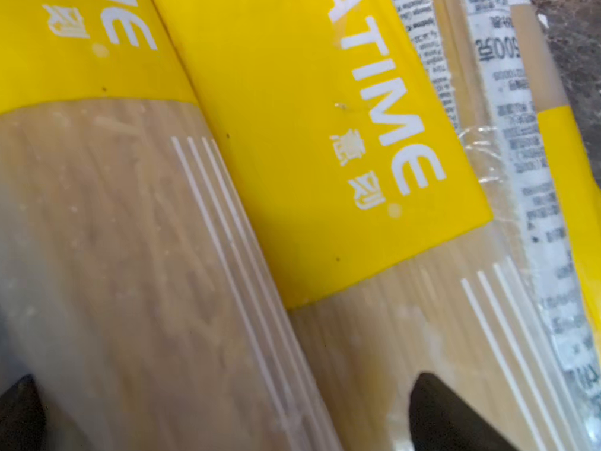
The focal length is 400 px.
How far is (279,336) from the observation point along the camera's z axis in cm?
10.5

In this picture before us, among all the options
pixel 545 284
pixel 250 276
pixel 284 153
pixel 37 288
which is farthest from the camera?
pixel 545 284

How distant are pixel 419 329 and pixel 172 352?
69 mm

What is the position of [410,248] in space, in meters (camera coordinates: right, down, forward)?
(0.030, 0.005, 0.125)

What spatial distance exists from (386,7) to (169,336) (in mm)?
117

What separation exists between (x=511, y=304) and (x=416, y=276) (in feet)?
0.094

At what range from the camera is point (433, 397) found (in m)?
0.098

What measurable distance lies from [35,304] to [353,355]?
83 millimetres

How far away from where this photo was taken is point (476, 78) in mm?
154

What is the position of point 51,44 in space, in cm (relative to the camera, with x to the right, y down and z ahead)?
(-6.0, -4.1, 8.4)

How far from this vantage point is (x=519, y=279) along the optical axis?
13.5cm

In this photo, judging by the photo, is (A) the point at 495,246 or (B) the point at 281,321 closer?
(B) the point at 281,321

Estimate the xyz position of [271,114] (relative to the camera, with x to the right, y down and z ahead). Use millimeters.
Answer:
(-10, -33, 124)

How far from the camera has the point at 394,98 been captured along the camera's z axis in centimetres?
12.8

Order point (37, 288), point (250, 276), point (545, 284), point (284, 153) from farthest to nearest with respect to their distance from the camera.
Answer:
point (545, 284), point (284, 153), point (250, 276), point (37, 288)

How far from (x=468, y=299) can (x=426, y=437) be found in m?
0.040

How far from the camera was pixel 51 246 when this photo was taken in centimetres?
7.8

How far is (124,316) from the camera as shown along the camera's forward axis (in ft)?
0.276

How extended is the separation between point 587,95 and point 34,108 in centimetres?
27.2

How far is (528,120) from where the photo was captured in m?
0.159

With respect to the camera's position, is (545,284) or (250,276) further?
(545,284)

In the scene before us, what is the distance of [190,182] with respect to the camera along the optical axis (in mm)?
99

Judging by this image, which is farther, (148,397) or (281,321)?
(281,321)
